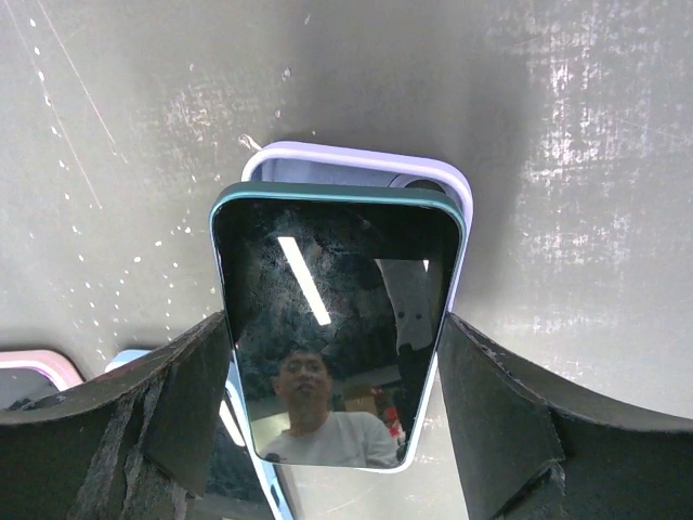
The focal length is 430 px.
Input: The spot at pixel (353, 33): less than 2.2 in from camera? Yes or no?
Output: No
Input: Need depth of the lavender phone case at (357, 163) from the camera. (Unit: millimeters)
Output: Around 129 mm
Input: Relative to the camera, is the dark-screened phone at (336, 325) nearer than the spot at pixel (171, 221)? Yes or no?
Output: Yes
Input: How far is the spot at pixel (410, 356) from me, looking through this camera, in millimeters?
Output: Around 147 mm
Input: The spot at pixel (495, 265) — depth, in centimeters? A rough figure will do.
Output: Around 15 cm
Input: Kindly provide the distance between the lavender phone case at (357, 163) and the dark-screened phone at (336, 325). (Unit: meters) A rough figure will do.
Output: Around 0.05 m
